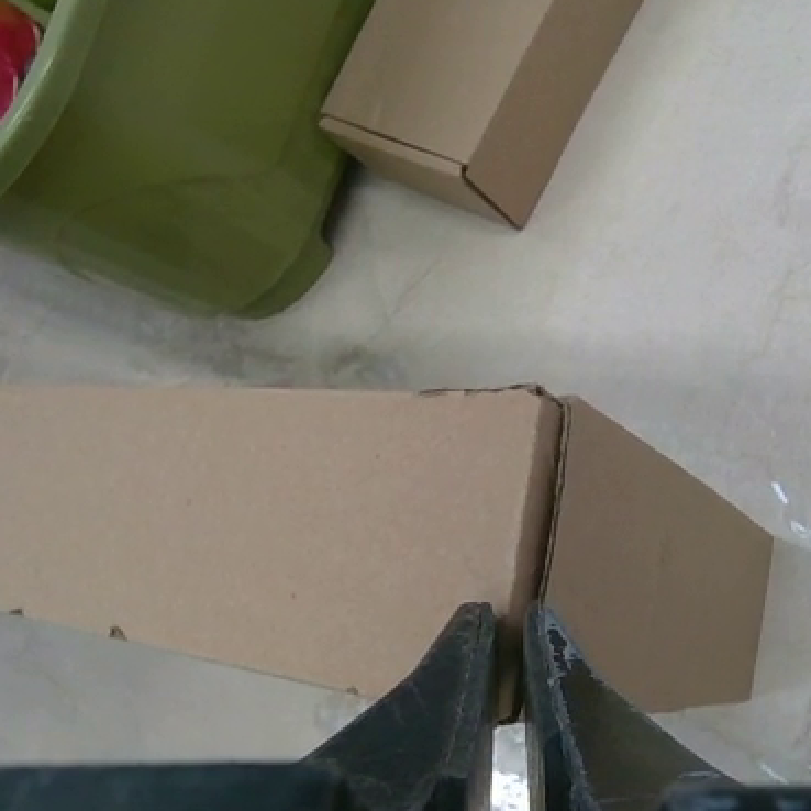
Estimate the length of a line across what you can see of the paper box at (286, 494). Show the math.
Real span ~ 5.8 cm
Edge pixels: (277, 673), (292, 392)
Span in the image = sqrt((292 - 277)**2 + (673 - 392)**2) = 281 px
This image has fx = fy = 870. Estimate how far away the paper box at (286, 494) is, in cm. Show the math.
Distance = focal length * real span / span in the image = 870 * 5.8 / 281 = 18.0 cm
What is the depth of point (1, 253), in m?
0.58
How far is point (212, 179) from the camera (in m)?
0.35
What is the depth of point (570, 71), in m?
0.36
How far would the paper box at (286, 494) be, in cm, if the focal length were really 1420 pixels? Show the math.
Distance = focal length * real span / span in the image = 1420 * 5.8 / 281 = 29.3 cm
